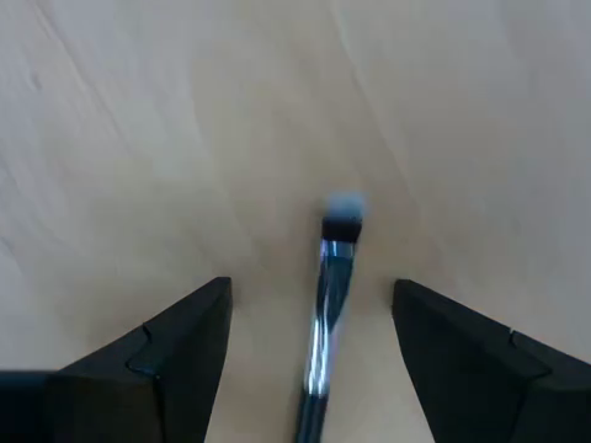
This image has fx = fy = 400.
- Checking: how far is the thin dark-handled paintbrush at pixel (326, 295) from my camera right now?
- about 107 mm
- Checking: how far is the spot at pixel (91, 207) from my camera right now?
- about 102 mm
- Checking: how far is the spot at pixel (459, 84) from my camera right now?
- about 99 mm
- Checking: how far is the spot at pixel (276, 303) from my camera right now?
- about 110 mm
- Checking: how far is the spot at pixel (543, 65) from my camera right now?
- about 99 mm
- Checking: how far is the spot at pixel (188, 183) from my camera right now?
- about 102 mm
